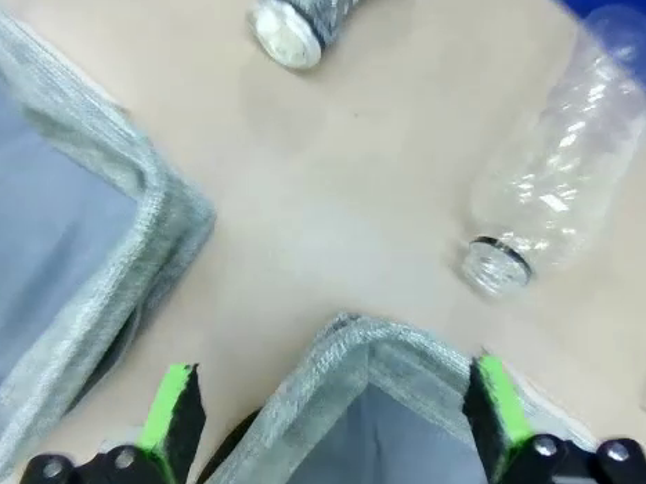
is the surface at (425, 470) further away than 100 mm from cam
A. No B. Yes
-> B
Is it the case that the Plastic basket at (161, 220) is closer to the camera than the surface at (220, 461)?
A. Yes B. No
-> A
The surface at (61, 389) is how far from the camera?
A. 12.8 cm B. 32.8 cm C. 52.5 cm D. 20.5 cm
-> D
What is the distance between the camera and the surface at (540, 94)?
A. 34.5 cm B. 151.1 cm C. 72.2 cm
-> A
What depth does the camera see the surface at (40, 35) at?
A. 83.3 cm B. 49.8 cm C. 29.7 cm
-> C
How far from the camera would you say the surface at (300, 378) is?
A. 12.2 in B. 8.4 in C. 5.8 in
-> B
